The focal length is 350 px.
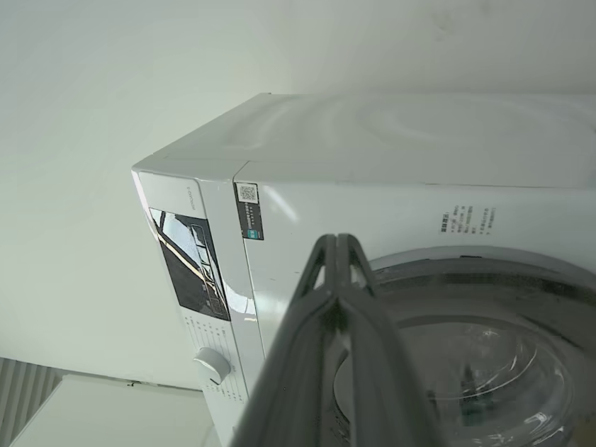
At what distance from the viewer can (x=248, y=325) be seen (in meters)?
0.46

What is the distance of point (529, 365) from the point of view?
1.491 ft

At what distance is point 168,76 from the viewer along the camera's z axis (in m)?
0.91

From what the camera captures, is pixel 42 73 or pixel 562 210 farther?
pixel 42 73

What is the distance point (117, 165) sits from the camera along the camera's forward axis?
3.455ft

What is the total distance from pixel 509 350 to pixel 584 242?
0.22 metres

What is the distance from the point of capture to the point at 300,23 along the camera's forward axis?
31.70 inches

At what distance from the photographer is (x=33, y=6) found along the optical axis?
3.021 feet

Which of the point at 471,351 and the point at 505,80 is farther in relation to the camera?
the point at 505,80

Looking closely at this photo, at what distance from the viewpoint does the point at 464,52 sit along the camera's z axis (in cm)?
74.6

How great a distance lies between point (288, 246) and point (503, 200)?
217 mm

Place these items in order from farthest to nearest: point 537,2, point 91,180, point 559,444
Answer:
point 91,180, point 537,2, point 559,444

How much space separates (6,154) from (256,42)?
81.9cm

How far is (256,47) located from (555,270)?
79.8 cm

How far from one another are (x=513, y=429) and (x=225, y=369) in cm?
44.0

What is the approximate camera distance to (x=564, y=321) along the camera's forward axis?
30.6 cm

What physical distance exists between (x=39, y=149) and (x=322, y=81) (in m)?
0.84

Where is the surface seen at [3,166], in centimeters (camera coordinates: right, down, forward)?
(-86.9, -16.8, 109.4)

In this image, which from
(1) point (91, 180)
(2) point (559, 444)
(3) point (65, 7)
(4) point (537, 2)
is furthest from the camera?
(1) point (91, 180)

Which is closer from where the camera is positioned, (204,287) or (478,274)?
(478,274)

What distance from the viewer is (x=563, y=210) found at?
0.29m

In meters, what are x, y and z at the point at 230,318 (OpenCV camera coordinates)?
(-0.088, 0.124, 0.467)

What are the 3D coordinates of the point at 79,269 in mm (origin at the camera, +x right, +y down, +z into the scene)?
(-737, 156, 1240)
